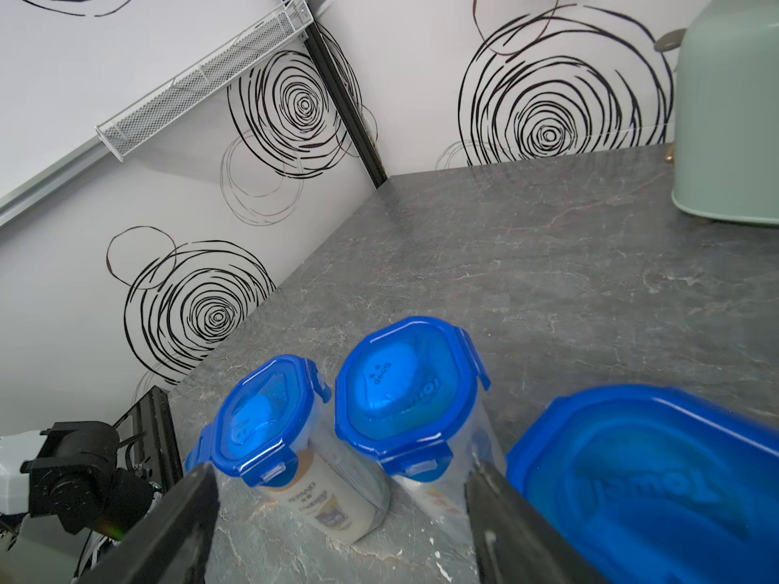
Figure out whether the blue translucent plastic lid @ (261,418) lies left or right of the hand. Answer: left
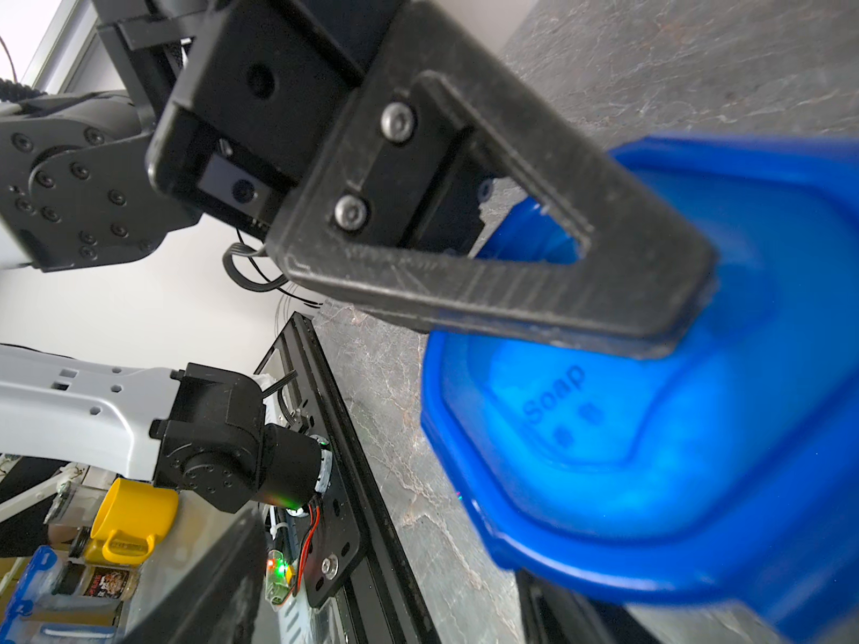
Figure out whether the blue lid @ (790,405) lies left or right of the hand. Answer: right
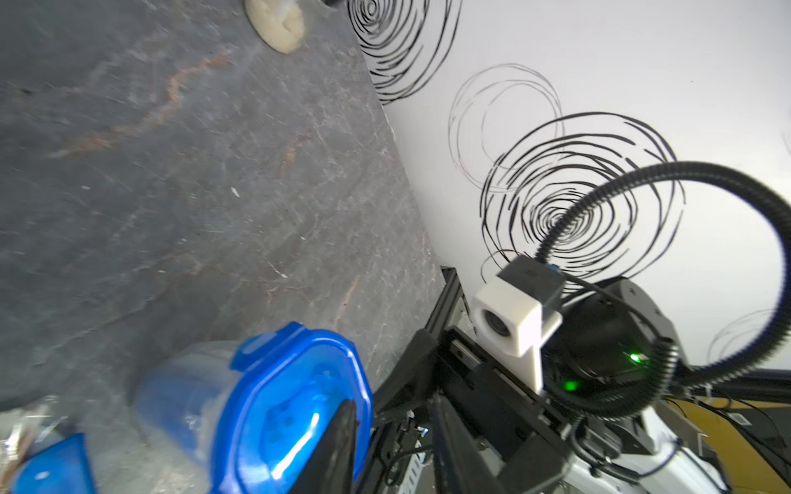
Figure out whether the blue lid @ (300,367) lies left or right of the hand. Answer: left
